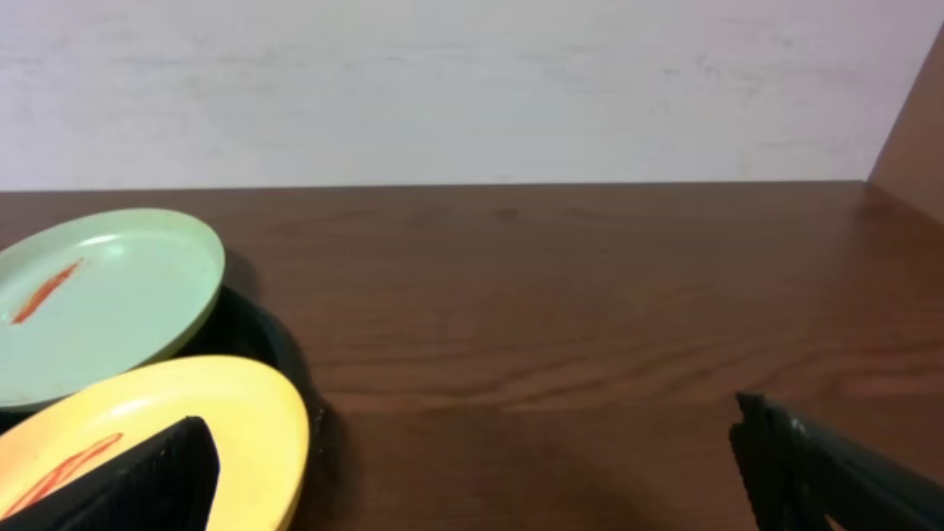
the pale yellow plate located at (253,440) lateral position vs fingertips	Left by 11.1 cm.
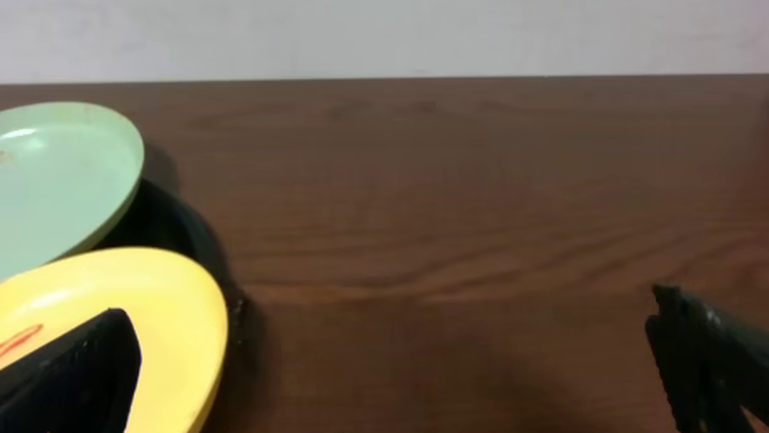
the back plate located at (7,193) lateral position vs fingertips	Left by 28.4 cm.
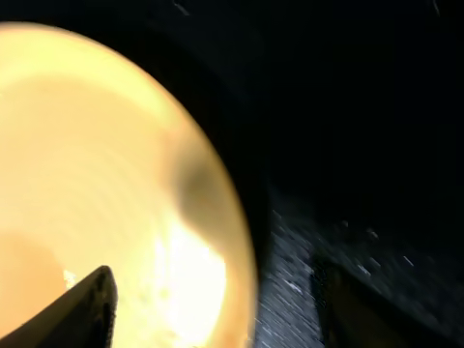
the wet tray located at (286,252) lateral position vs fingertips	Right by 3.0 cm.
